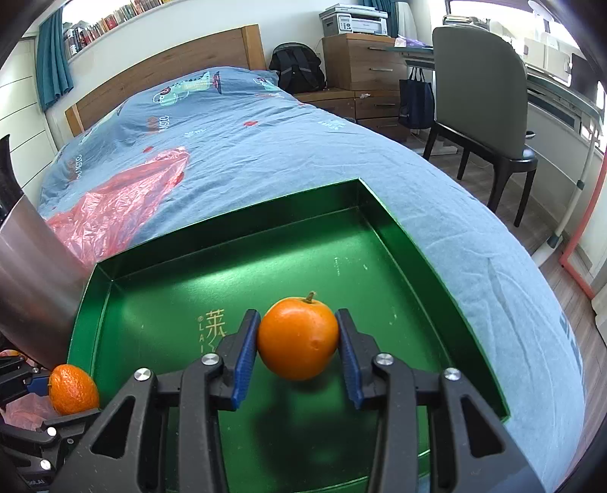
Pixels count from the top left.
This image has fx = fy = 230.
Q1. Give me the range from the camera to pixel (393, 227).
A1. roughly 16.4 centimeters

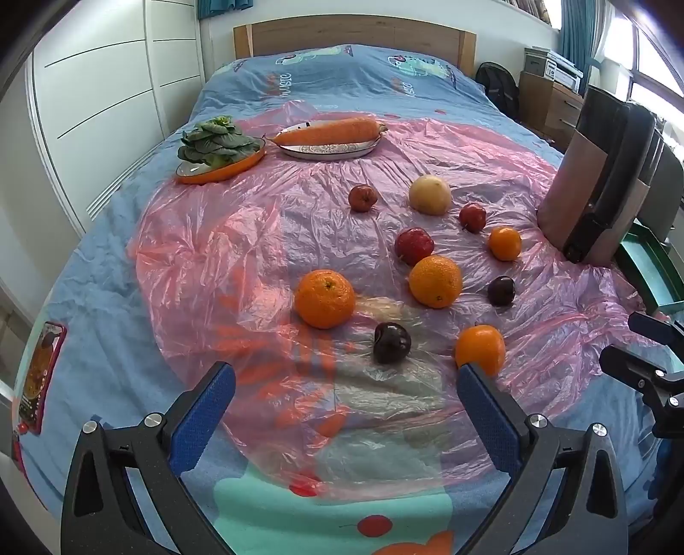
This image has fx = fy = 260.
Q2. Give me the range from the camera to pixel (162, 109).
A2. roughly 84.1 centimeters

